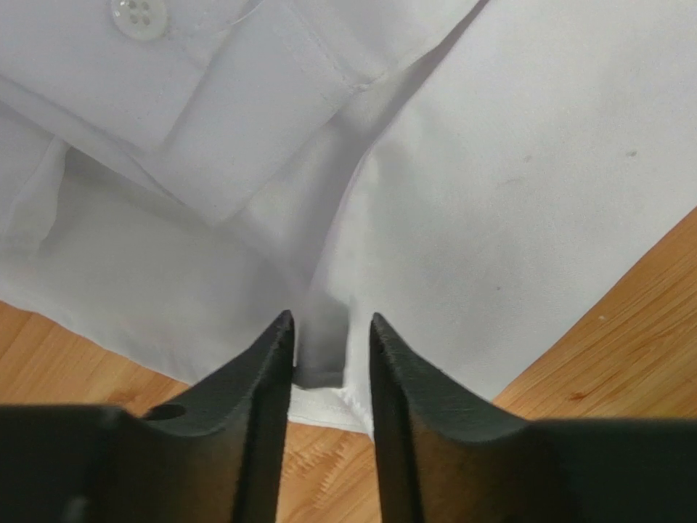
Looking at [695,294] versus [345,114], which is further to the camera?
[695,294]

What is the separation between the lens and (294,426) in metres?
0.198

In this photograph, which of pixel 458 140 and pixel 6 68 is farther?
pixel 458 140

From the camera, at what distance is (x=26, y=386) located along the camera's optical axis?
0.164m

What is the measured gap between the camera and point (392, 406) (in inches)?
3.42

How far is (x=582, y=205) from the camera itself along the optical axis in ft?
0.538

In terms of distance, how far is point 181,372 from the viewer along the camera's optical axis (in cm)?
17.3

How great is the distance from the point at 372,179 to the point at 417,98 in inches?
1.06

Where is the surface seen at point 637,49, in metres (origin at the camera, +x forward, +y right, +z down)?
(0.137, 0.083, -0.061)

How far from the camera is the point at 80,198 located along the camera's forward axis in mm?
138

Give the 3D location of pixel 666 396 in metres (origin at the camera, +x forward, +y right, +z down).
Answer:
(0.234, 0.156, 0.067)

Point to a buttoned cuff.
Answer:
(222, 88)

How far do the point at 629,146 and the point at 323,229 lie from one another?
10.2 centimetres

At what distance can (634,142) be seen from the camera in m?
0.154

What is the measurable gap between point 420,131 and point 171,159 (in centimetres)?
7.1

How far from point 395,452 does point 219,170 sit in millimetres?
86

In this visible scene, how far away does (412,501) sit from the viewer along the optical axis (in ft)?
0.215

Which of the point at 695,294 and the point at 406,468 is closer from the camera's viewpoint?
the point at 406,468
